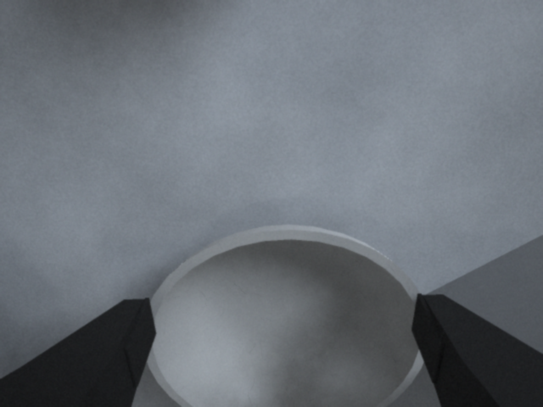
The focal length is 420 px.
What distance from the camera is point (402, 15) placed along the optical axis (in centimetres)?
10.7

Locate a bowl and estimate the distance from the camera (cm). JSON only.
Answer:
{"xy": [285, 323], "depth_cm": 15.2}

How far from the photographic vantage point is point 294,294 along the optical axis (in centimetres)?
14.6

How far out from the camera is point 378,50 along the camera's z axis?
0.365ft

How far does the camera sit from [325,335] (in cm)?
15.5

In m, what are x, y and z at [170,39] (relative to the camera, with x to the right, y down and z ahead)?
(-0.026, -0.043, 0.110)

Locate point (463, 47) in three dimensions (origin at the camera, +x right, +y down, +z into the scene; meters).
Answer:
(0.051, -0.041, 0.111)

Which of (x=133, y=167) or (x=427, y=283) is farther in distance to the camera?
(x=427, y=283)

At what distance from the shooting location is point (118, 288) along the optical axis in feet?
0.490

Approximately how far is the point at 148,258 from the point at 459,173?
10.5cm

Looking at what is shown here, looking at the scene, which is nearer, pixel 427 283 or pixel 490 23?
pixel 490 23

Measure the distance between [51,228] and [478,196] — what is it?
5.46 inches

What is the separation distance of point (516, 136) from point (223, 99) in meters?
0.086

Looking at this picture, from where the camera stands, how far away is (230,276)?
14.2 centimetres

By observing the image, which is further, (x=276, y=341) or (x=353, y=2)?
(x=276, y=341)

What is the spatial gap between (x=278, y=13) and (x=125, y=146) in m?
0.058

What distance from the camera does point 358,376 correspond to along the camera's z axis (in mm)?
151

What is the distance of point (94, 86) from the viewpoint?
0.378 feet
